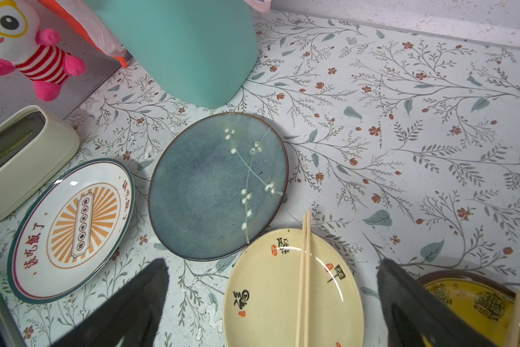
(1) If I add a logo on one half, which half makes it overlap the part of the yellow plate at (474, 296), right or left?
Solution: right
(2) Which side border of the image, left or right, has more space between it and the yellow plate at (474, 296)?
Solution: left
